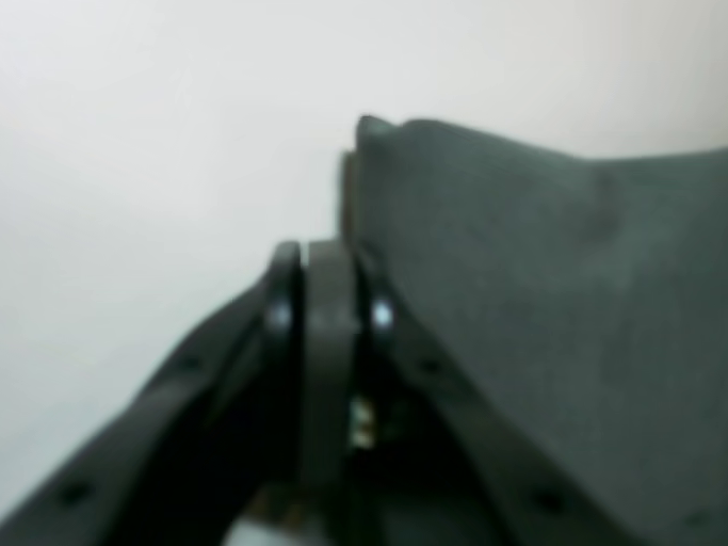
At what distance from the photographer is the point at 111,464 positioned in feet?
0.21

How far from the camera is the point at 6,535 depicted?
5.3cm

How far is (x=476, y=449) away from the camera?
0.07 metres

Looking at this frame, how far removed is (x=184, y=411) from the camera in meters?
0.07
